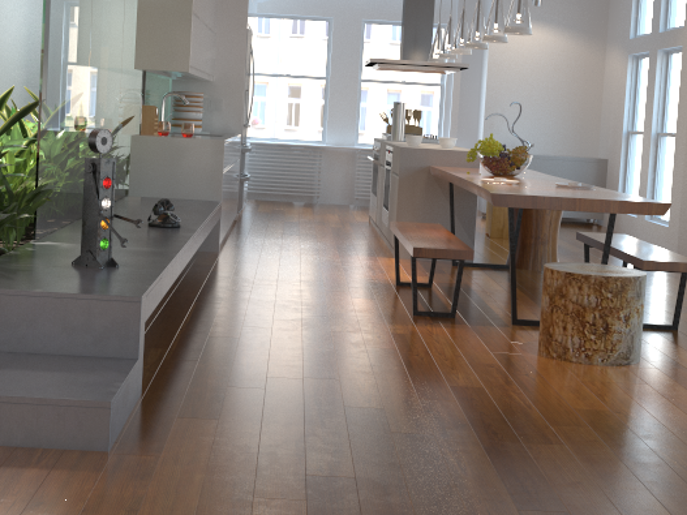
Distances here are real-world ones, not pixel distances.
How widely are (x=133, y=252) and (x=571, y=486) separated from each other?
248 cm

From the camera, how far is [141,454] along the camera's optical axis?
3472 mm

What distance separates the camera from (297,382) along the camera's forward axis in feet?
14.8

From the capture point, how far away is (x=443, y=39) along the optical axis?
29.8ft

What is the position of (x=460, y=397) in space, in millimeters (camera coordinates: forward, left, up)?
(4451, -445, -528)

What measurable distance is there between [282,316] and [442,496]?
8.99 feet

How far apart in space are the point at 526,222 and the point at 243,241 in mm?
2224

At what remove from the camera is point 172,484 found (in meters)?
3.22

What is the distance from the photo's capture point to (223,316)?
19.1 feet

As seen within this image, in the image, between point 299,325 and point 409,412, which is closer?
point 409,412

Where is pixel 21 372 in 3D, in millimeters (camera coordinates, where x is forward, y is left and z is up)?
(3746, 1043, -371)

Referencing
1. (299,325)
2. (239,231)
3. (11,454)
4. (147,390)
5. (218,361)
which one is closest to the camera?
(11,454)

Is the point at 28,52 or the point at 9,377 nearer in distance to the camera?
the point at 9,377

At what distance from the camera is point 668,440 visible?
13.2 feet

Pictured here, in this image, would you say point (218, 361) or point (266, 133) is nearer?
point (218, 361)

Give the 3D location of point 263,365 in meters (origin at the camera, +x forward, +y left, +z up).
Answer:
(4.77, 0.33, -0.44)

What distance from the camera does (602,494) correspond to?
11.1ft

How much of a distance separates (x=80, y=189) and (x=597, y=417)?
3371mm

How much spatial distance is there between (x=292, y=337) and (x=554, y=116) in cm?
816

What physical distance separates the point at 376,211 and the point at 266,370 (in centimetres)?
599

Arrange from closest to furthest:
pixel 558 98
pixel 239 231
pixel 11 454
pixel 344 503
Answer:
pixel 344 503 < pixel 11 454 < pixel 239 231 < pixel 558 98

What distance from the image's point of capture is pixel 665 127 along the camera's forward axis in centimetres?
1103

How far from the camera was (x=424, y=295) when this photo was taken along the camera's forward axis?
273 inches
